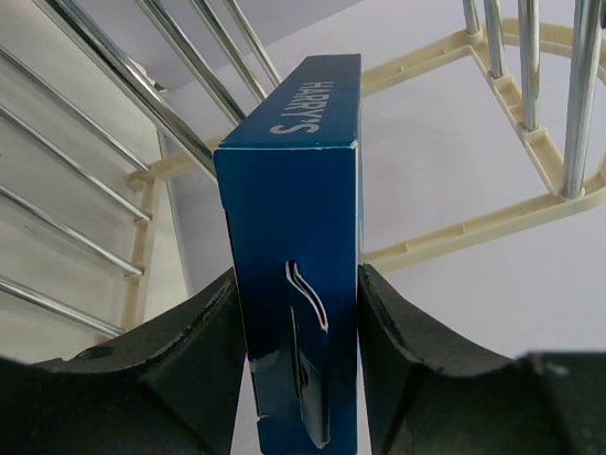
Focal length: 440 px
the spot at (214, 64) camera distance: 0.567 m
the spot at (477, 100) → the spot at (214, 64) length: 0.333 m
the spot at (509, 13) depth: 0.455 m
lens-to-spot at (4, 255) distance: 0.296 m
